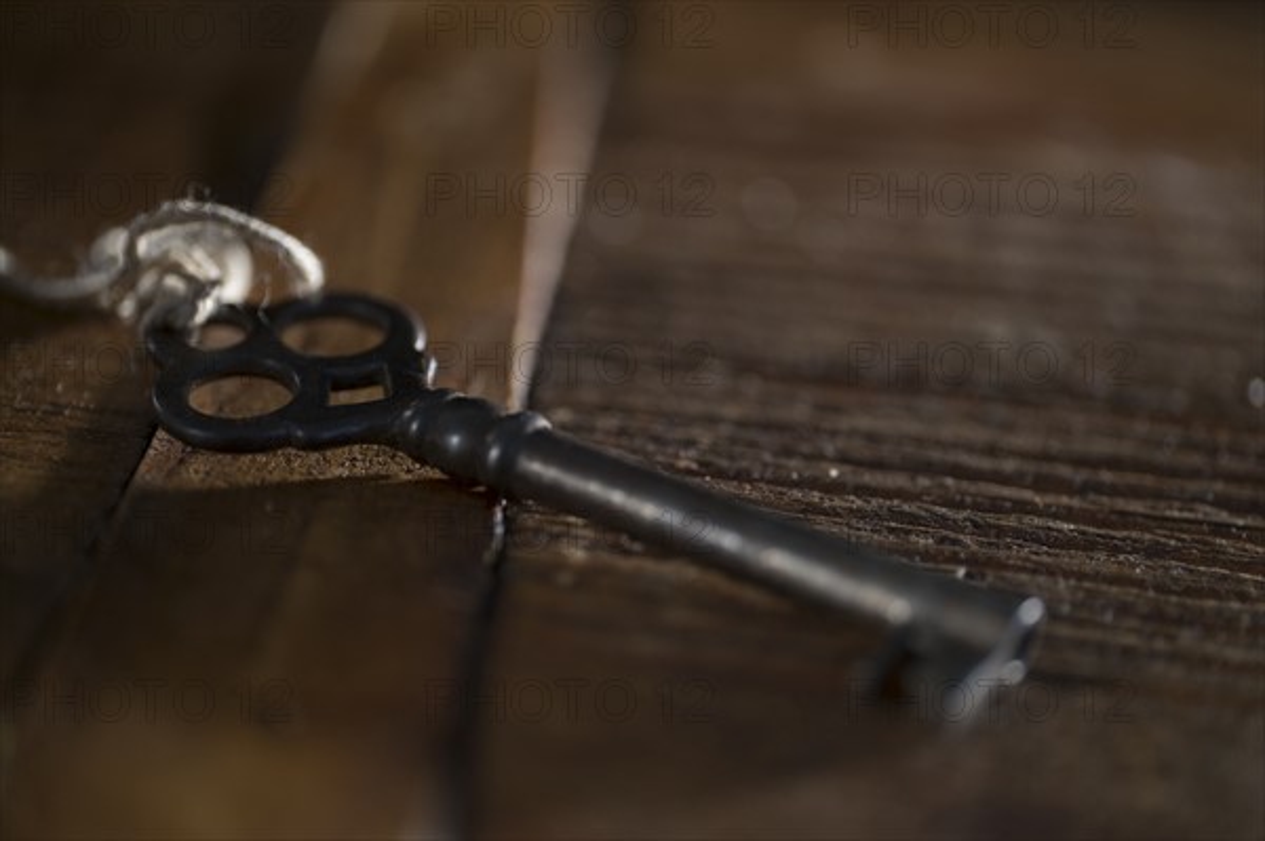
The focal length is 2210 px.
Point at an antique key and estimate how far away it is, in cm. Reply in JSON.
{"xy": [576, 479], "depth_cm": 15.9}
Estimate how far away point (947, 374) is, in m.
0.194
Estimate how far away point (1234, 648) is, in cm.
15.5
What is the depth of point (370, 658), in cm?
14.7
